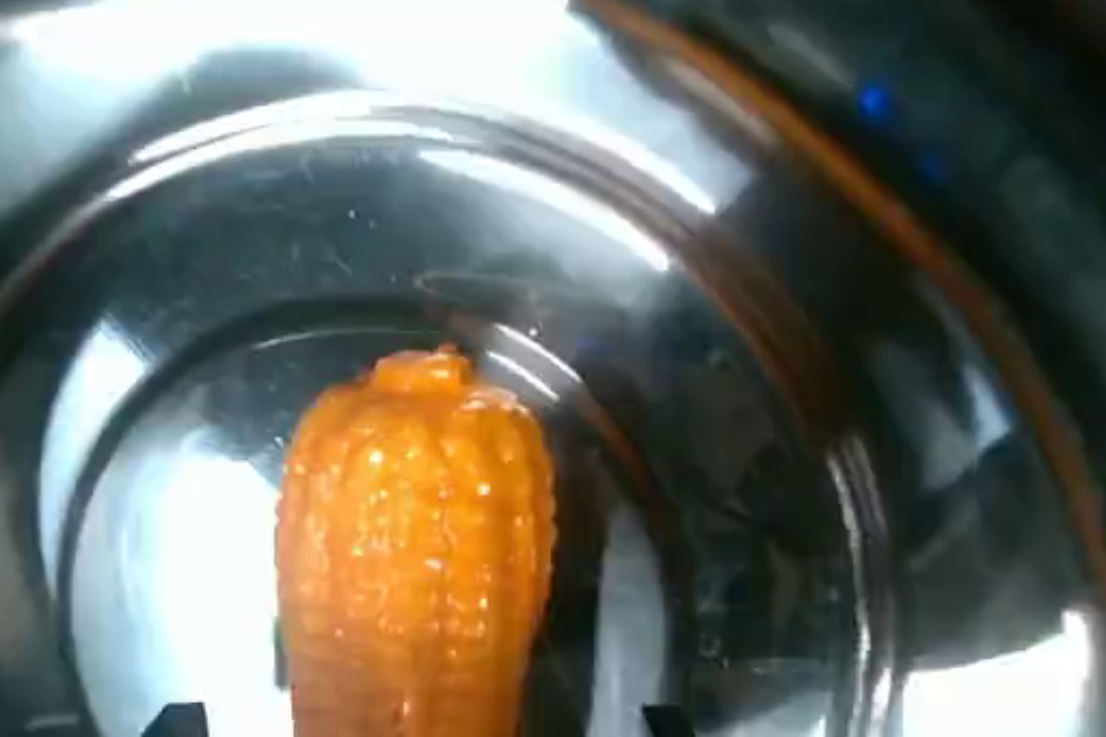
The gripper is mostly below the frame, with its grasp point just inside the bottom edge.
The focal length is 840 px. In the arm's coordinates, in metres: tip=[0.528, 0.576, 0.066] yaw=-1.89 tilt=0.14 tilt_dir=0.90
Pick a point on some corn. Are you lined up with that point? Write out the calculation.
Corn: pixel (413, 580)
Where the gripper would land: (430, 722)
Gap right in the picture ≈ 0.003 m
Gap up in the picture ≈ 0.036 m
Picture right, in the arm's axes = (cos(yaw), sin(yaw)) = (cos(-1.89), sin(-1.89)) = (-0.314, -0.949)
Picture up, in the arm's axes = (-sin(yaw), cos(yaw)) = (0.949, -0.314)
Move = gap right × picture right + gap up × picture up = 0.003 × (-0.314, -0.949) + 0.036 × (0.949, -0.314) = (0.033, -0.014) m
New position = tip + move = (0.528, 0.576) + (0.033, -0.014) = (0.561, 0.562) m
Length of the move = √(0.033² + (-0.014)²) = 0.036 m
Lined up (within 0.02 m)? 0.036 ≥ 0.02, so no
